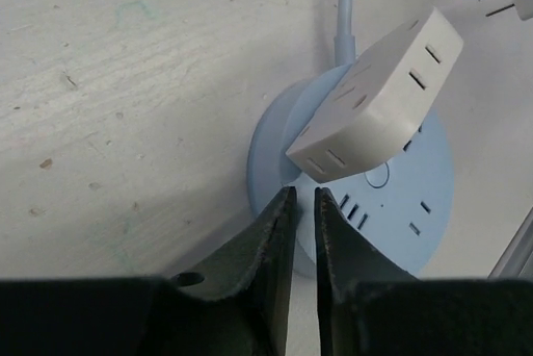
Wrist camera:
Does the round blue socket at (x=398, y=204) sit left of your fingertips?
No.
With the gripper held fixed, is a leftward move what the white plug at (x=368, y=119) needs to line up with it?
Yes.
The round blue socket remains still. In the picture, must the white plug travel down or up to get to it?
down
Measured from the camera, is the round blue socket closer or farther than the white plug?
farther
